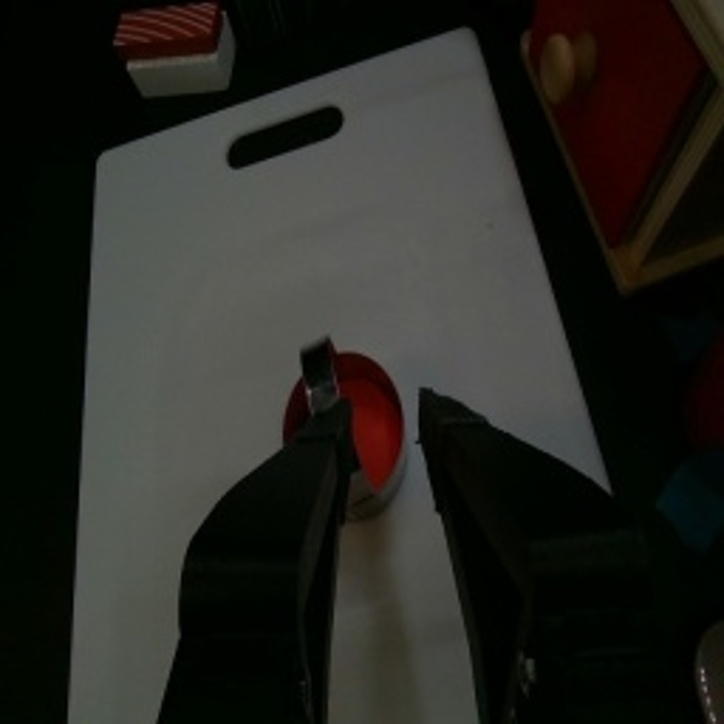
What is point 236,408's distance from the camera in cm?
20.4

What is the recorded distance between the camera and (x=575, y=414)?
179mm

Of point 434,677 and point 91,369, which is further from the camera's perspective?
point 91,369

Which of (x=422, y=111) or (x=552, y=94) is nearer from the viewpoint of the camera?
(x=552, y=94)

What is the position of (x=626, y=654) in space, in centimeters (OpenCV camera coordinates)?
(4.0, 3.3, 6.6)

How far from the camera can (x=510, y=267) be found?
20.3cm

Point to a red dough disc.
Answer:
(363, 448)

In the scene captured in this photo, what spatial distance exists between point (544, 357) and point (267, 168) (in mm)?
161

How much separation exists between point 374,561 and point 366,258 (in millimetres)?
105

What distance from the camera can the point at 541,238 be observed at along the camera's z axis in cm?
20.5

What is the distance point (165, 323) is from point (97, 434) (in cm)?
5.1

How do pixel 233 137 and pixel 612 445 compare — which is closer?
pixel 612 445

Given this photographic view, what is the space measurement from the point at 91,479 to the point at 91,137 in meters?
0.168

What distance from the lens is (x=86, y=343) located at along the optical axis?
229 mm

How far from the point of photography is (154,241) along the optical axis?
0.790 ft

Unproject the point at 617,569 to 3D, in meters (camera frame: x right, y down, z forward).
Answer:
(0.041, 0.025, 0.070)

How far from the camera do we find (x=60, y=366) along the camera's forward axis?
228 mm

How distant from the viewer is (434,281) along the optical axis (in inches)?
8.14
